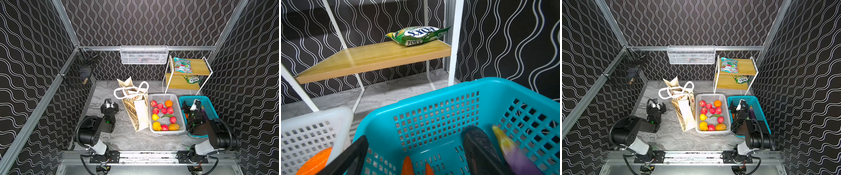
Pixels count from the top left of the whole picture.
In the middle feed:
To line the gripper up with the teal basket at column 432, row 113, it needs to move 33 millimetres to the right.
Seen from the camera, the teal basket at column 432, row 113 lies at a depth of 177 millimetres.
